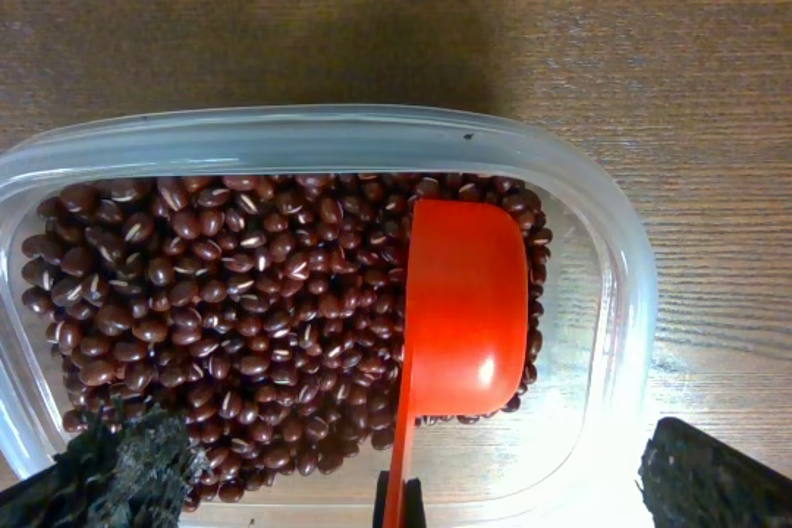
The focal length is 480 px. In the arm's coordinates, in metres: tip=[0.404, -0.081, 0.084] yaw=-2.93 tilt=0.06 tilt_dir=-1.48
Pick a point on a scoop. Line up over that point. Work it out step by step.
Scoop: pixel (465, 283)
Spot straight below the gripper: (423, 387)
Gap right in the picture ≈ 0.009 m
Gap up in the picture ≈ 0.023 m
Picture right, in the arm's axes = (cos(yaw), sin(yaw)) = (cos(-2.93), sin(-2.93)) = (-0.978, -0.210)
Picture up, in the arm's axes = (-sin(yaw), cos(yaw)) = (0.210, -0.978)
Move = gap right × picture right + gap up × picture up = 0.009 × (-0.978, -0.210) + 0.023 × (0.210, -0.978) = (-0.004, -0.024) m
New position = tip + move = (0.404, -0.081) + (-0.004, -0.024) = (0.400, -0.105) m
Distance to move = √((-0.004)² + (-0.024)²) = 0.024 m
Lined up to begin with (within 0.02 m)? 0.024 ≥ 0.02, so no
